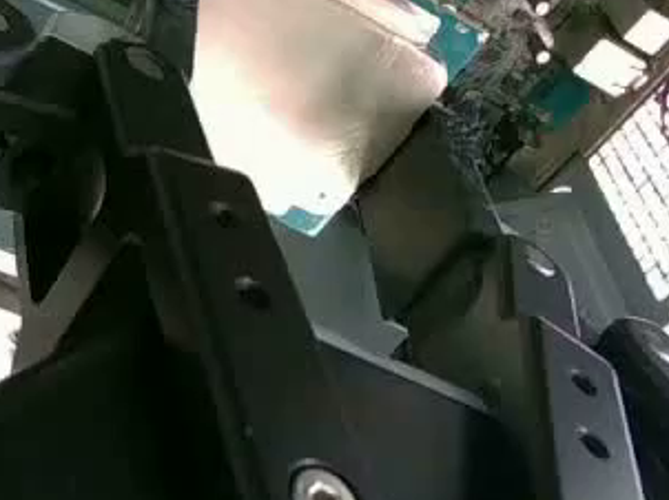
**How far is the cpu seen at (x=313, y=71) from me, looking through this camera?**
14.3cm

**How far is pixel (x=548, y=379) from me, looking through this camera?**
9.5cm

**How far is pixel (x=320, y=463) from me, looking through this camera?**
6.7cm

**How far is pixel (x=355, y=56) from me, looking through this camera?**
14.2cm

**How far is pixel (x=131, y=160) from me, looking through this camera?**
8.9cm

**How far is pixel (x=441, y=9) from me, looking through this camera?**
14.3cm

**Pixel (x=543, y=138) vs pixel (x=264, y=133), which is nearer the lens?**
pixel (x=264, y=133)

